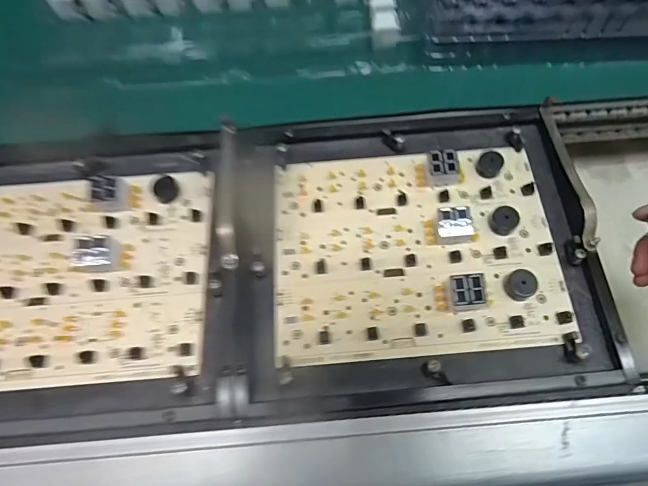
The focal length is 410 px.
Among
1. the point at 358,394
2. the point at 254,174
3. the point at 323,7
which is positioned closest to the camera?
the point at 358,394

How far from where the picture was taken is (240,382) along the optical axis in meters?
0.281

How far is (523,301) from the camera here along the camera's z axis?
29.1 centimetres

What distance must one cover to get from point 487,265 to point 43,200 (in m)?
0.369

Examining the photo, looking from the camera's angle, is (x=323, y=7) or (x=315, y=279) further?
(x=323, y=7)

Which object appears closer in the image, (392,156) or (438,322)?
(438,322)

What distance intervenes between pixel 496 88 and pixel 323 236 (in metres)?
0.223

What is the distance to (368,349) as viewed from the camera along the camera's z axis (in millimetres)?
288

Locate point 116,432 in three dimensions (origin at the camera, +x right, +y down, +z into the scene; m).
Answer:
(-0.136, 0.125, 0.280)

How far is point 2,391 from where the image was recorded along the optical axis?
0.982ft

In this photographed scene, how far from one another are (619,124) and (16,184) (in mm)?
545

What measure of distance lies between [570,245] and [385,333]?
0.516ft

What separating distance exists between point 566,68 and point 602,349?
0.841 ft

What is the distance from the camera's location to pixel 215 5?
0.420 metres

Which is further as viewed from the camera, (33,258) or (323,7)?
(323,7)

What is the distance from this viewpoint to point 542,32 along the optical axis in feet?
1.132

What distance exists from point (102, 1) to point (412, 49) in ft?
1.020

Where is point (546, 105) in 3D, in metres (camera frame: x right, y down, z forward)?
(0.193, -0.119, 0.338)

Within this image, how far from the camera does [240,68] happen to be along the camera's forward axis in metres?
0.396

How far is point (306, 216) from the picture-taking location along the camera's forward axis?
0.333 meters

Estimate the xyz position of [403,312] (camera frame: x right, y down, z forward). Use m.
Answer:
(0.059, 0.051, 0.296)

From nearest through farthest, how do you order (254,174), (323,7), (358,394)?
(358,394) < (254,174) < (323,7)

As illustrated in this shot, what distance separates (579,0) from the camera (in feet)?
1.103
